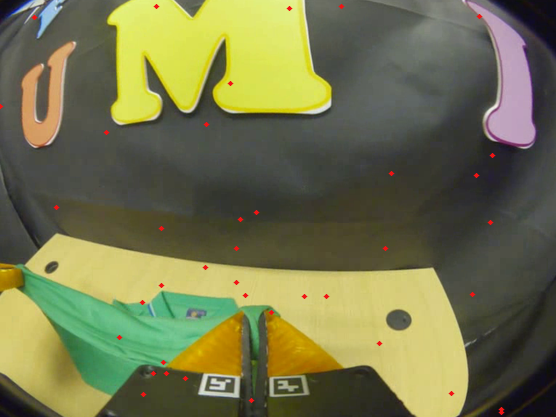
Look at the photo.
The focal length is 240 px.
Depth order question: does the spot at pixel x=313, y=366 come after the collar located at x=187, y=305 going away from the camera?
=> No.
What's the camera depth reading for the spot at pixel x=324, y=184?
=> 312 mm.
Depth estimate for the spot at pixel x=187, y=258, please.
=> 473 mm.
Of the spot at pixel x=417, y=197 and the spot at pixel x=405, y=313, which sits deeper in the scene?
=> The spot at pixel x=405, y=313.
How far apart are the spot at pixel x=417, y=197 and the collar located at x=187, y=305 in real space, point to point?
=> 444 mm.
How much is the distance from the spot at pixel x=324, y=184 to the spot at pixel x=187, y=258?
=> 345 mm.
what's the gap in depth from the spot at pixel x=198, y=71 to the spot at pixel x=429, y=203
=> 69 mm.
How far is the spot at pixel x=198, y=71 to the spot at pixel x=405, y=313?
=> 570 mm.
